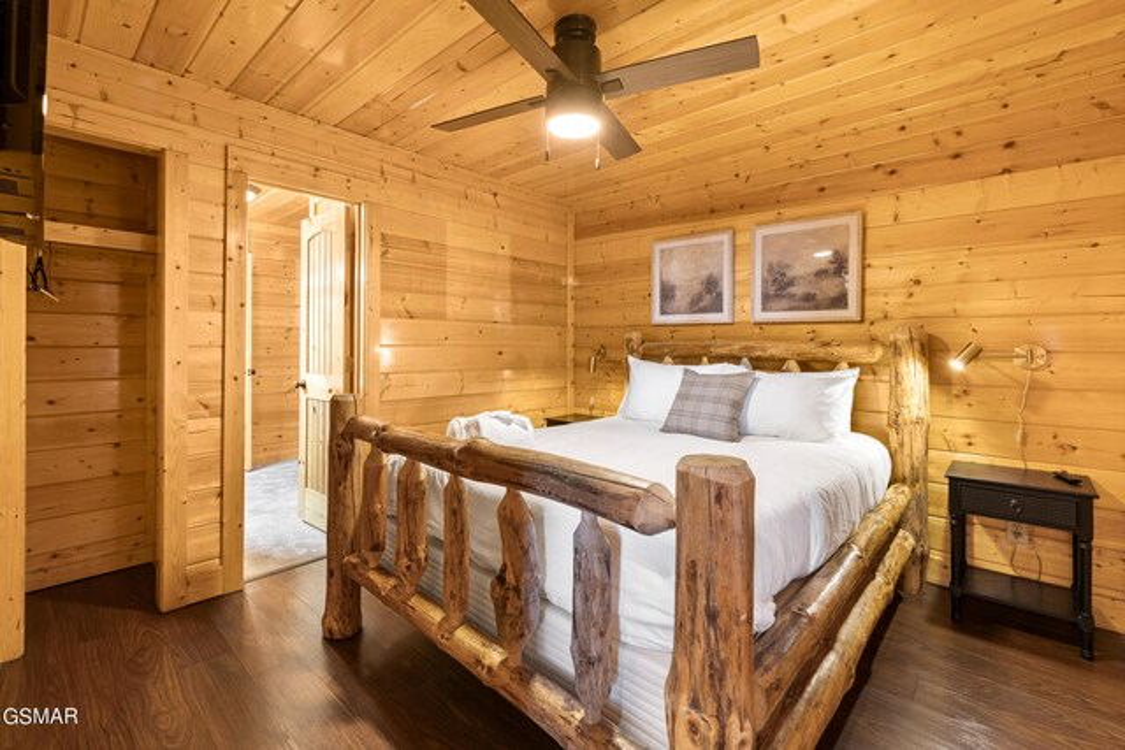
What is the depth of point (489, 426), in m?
2.090
